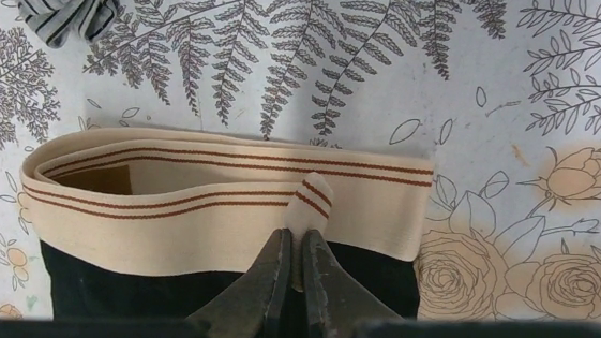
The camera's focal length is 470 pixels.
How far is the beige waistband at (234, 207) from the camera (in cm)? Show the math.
True span ≈ 13.7 cm
Edge pixels: (27, 193), (422, 221)
Apparent span = √((422 − 27)² + (221 − 193)²) = 396 px
Depth = focal length × true span ÷ apparent span = 470 × 13.7 ÷ 396 = 16.3 cm
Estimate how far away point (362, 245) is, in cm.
16.9
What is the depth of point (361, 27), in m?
0.149
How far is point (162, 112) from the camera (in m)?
0.183
